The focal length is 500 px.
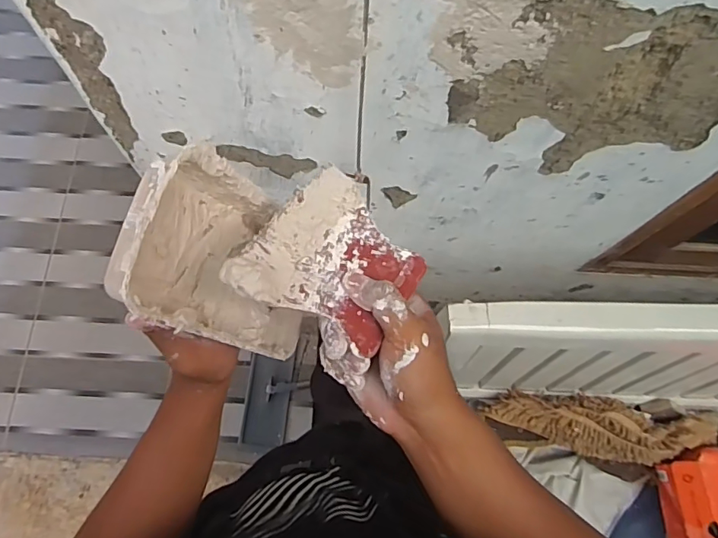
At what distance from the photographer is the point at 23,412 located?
136.6cm

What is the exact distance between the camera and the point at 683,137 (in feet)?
1.897

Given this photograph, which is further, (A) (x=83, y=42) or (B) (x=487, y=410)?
(B) (x=487, y=410)

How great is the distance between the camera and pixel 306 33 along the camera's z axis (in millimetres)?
438

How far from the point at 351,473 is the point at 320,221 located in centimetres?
25.6

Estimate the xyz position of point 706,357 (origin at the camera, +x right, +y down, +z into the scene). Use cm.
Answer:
(52.2, 13.3, 77.0)

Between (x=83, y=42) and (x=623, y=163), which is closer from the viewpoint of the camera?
(x=83, y=42)

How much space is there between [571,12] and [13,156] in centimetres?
182.4

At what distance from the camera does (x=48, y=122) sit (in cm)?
168.8

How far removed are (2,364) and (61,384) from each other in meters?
0.201

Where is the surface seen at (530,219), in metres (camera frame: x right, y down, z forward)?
(0.265, -0.077, 0.782)

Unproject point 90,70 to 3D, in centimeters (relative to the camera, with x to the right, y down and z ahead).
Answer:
(-27.0, -20.0, 48.7)

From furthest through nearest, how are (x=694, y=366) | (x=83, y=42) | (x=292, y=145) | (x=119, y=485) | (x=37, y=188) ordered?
(x=37, y=188) > (x=694, y=366) > (x=292, y=145) > (x=83, y=42) > (x=119, y=485)

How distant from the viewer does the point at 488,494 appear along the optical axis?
343 millimetres

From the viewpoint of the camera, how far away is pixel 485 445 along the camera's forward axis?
0.348m

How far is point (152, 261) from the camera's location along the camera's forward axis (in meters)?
0.316

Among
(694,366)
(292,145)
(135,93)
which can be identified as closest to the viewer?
(135,93)

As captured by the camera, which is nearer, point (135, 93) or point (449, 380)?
point (449, 380)

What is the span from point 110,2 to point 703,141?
0.630 metres

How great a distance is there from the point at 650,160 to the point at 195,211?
56.1 centimetres

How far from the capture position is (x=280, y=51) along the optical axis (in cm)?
46.0

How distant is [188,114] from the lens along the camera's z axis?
0.552 metres

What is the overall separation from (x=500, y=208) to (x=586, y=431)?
1.427 feet
